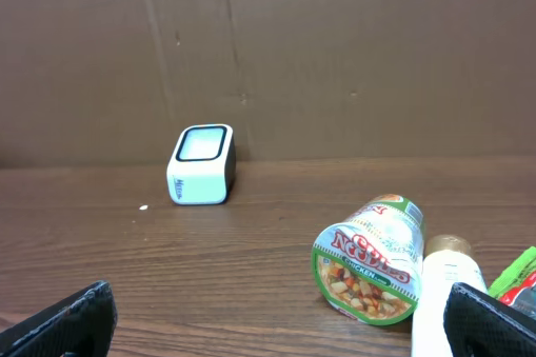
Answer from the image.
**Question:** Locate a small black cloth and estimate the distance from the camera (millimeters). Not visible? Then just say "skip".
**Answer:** skip

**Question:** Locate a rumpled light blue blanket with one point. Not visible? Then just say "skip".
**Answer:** skip

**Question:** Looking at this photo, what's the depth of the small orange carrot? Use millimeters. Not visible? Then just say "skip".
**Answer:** skip

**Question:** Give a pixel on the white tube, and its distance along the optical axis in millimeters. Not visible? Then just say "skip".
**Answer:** <433, 314>, 258 millimetres

